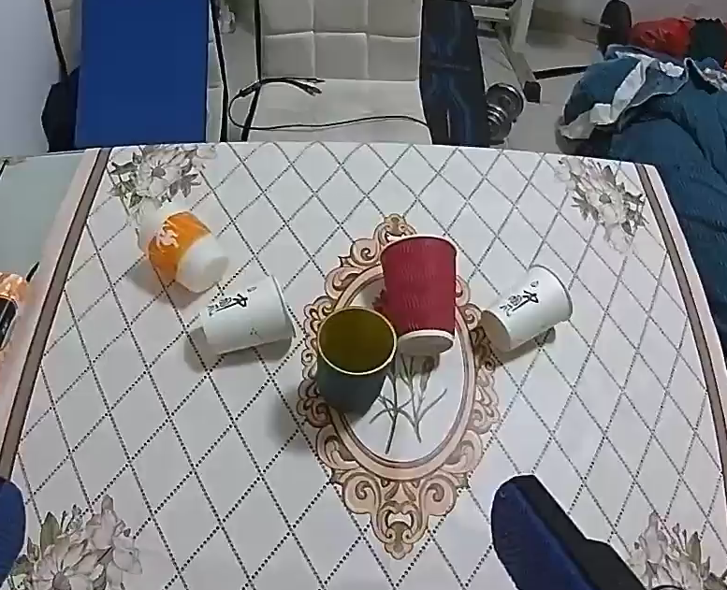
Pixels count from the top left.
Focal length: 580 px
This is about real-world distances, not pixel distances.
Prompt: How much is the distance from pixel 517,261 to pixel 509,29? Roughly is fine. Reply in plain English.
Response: distance from pixel 517,261 to pixel 509,29 is roughly 1914 mm

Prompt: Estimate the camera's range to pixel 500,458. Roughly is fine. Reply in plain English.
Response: Seen from the camera, pixel 500,458 lies at a depth of 562 mm.

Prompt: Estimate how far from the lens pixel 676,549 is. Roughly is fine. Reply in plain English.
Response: The distance between the camera and pixel 676,549 comes out to 516 mm.

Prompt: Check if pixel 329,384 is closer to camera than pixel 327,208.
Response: yes

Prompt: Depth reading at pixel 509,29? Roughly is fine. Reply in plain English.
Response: The distance from the camera to pixel 509,29 is 2217 mm.

